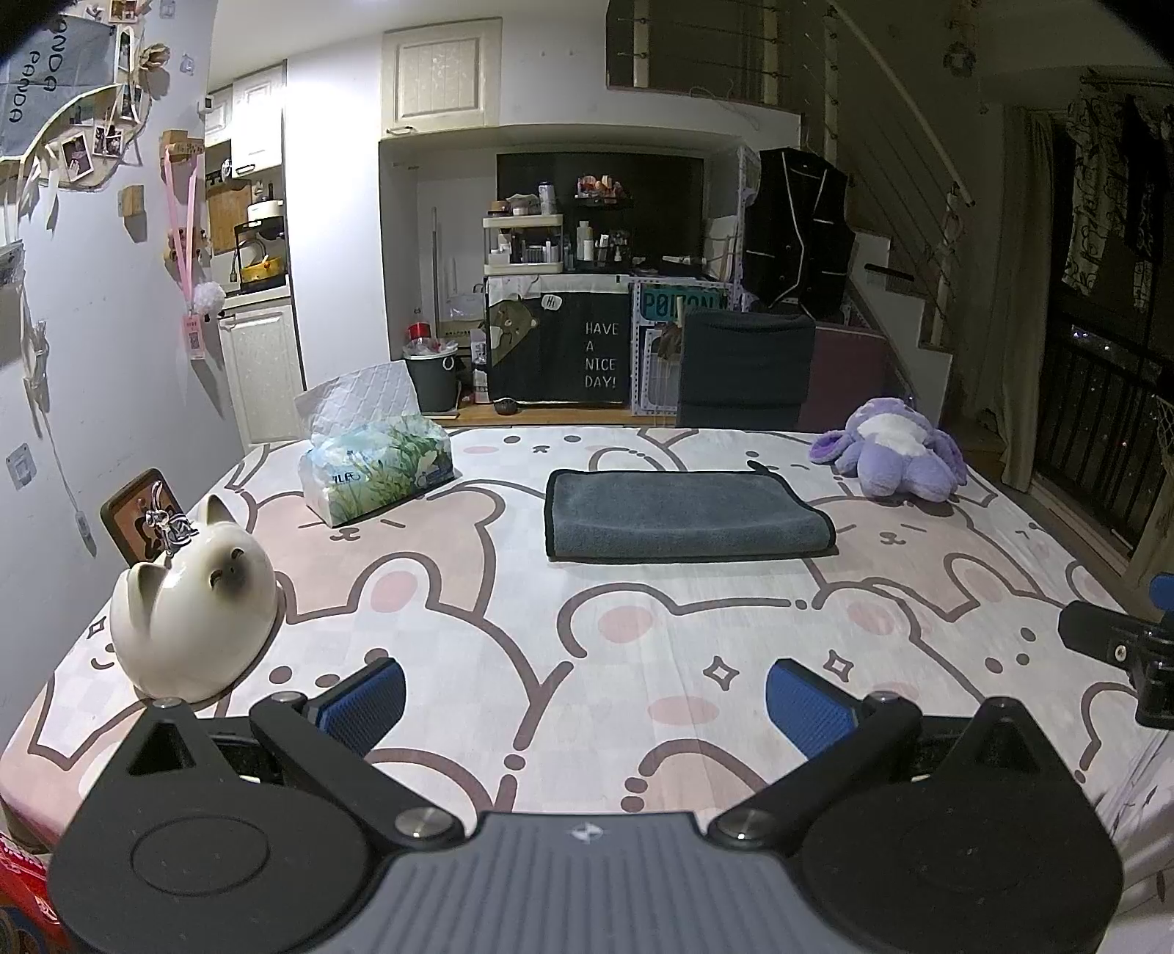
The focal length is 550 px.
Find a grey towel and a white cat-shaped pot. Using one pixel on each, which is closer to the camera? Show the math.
Grey towel: at (609, 514), depth ~ 58.2 cm
White cat-shaped pot: at (193, 614), depth ~ 33.2 cm
Comparison: 33.2 < 58.2
Answer: white cat-shaped pot
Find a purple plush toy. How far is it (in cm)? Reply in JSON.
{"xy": [886, 445], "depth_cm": 64.7}
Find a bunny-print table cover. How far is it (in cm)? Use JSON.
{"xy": [564, 687], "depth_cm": 39.2}
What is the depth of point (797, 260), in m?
1.907
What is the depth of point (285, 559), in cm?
52.2
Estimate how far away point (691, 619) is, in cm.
45.8
